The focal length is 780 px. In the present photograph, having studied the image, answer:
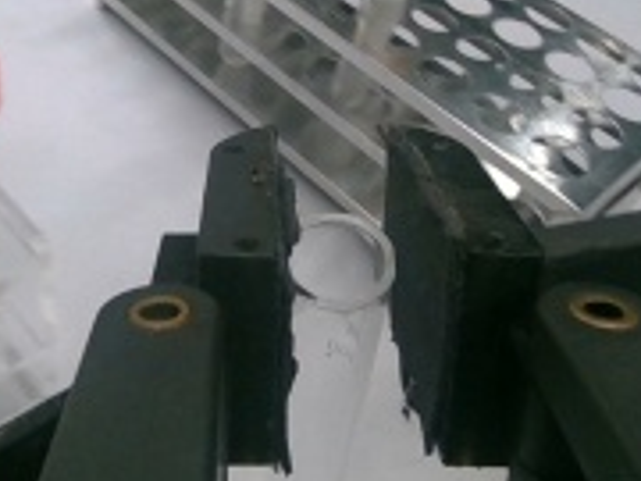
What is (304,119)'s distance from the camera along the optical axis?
305 mm

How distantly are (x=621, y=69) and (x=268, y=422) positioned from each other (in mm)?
245

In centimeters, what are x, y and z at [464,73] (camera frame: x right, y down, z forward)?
(4.8, -5.7, 26.5)

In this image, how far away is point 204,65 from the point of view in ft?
1.083

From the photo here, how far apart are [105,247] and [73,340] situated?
0.040 m

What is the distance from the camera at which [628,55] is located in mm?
294

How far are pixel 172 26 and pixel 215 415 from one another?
30.5 centimetres

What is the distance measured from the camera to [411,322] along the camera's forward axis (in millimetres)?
100

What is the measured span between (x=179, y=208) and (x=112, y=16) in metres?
0.128

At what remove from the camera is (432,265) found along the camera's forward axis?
0.090m

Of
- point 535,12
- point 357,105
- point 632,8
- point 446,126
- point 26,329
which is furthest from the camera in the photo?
point 632,8

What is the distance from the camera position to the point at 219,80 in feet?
1.072

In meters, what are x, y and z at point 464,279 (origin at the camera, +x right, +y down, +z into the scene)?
(0.014, 0.004, 0.081)

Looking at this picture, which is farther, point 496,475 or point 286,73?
point 286,73

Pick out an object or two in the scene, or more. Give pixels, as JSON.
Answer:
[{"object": "capless clear tube", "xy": [336, 372]}]

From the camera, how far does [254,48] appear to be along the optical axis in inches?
11.87

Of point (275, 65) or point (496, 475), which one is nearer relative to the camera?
point (496, 475)

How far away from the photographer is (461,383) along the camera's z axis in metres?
0.086
